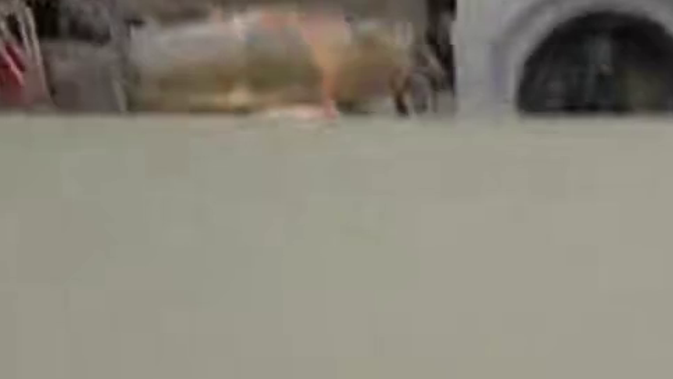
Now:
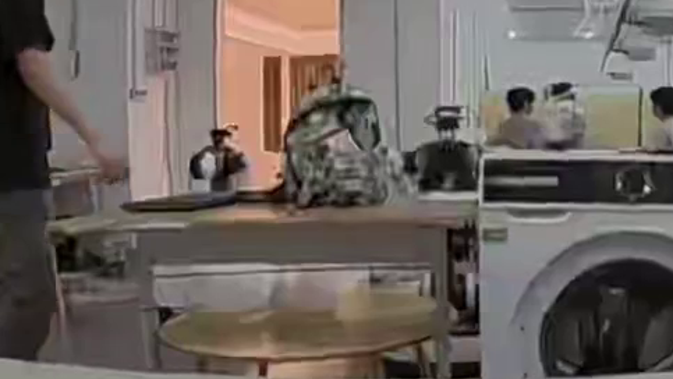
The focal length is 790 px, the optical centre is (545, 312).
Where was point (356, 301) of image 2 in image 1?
[334, 52]
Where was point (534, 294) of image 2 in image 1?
[514, 38]
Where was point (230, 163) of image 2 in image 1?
out of view
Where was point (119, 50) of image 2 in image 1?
out of view
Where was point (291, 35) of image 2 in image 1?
out of view
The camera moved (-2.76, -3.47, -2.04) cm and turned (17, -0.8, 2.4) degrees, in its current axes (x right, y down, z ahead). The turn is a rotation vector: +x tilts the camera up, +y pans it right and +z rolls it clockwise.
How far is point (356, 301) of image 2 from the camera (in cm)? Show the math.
Match in image 1: (334, 52)
Lens distortion: too large to triangulate
Depth ≈ 216.9 cm
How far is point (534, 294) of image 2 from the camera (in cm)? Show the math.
Match in image 1: (514, 38)
Lens distortion: too large to triangulate
Depth ≈ 155.2 cm
